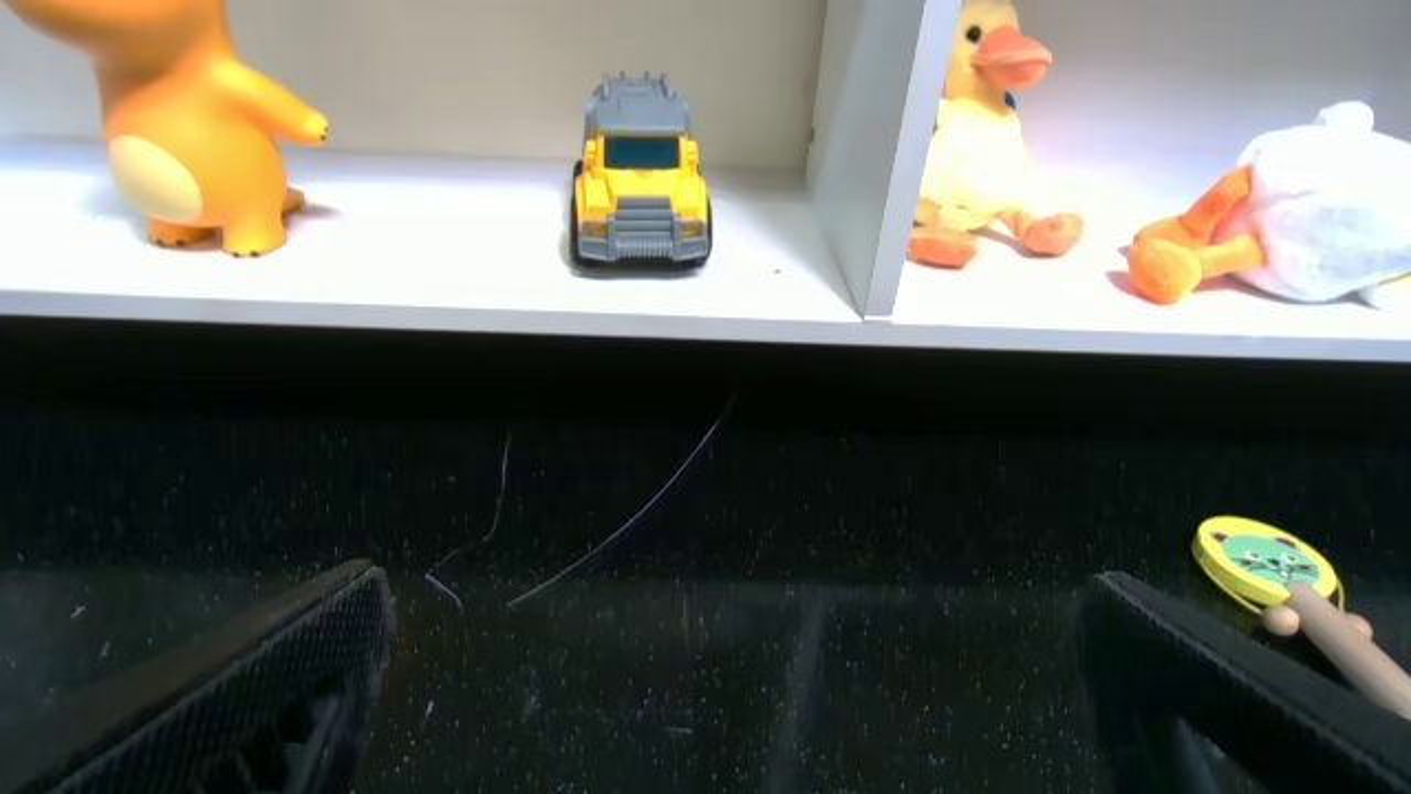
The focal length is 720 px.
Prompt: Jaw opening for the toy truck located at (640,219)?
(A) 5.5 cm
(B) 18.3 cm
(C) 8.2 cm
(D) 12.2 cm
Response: (A)

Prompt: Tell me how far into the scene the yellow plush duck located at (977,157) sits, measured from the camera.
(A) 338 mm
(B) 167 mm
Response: (A)

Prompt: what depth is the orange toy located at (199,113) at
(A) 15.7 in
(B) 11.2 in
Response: (B)

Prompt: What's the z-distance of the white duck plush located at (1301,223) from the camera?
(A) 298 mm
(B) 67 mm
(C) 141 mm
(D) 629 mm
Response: (A)

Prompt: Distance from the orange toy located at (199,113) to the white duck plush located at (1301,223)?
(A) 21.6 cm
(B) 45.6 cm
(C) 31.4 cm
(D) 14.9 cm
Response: (B)

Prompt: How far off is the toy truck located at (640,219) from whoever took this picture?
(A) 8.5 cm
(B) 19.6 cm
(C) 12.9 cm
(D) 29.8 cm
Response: (D)

